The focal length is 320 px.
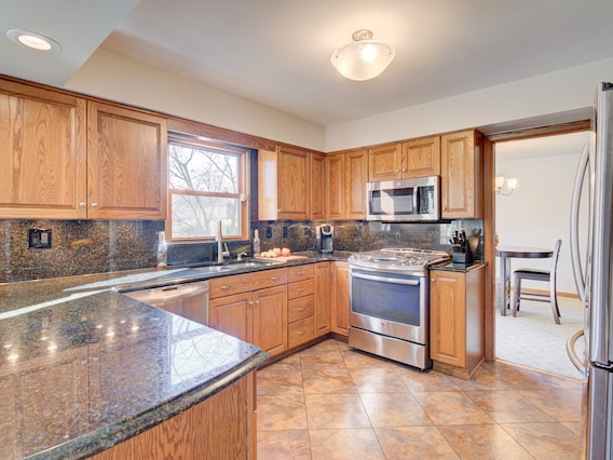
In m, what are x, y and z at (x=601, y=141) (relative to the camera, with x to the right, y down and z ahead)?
(1.22, -0.36, 1.31)

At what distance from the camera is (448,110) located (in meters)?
2.99

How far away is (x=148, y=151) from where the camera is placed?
2388 millimetres

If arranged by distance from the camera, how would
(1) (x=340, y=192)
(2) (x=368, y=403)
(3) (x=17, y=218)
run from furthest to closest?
(1) (x=340, y=192), (2) (x=368, y=403), (3) (x=17, y=218)

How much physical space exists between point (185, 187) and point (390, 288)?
6.98ft

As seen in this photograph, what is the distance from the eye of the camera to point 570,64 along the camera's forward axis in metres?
2.37

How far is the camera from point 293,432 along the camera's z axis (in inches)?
78.0

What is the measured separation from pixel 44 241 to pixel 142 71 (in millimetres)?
1370

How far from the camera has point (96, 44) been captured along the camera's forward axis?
1487 millimetres

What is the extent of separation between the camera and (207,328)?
3.63ft

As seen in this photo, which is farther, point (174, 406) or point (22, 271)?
point (22, 271)

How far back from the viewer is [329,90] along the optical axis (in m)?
2.83

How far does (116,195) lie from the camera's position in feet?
7.24

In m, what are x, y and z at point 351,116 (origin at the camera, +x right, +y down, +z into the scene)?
(0.50, -1.27, 3.54)

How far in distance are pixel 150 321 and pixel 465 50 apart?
98.1 inches

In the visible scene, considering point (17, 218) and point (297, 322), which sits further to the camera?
point (297, 322)

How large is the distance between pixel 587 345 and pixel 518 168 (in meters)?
5.36

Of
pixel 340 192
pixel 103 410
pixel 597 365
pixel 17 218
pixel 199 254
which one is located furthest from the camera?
pixel 340 192

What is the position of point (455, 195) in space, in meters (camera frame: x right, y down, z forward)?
(1.41, -0.32, 2.98)

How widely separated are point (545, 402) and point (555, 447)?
1.87ft

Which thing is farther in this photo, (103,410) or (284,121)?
(284,121)

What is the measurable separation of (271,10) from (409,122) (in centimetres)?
196

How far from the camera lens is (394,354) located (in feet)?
9.57
